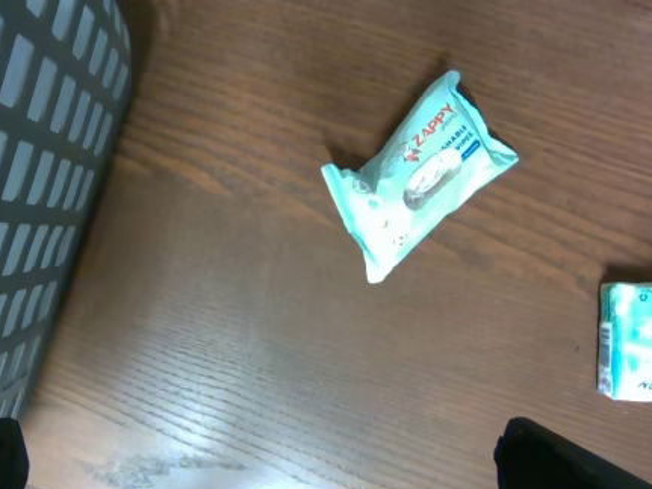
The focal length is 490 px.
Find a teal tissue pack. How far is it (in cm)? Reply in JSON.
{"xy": [648, 309], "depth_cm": 30.3}
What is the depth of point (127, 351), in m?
0.356
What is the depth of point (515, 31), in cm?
32.9
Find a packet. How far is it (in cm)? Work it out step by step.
Location: (442, 158)
Edge pixels: (347, 227), (484, 123)
Span in the image = √((484 − 347)² + (227 − 123)²) = 172 px
Actual span ≈ 10.4 cm
Depth = focal length × actual span / span in the image = 490 × 10.4 / 172 = 29.6 cm
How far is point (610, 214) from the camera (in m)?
0.328
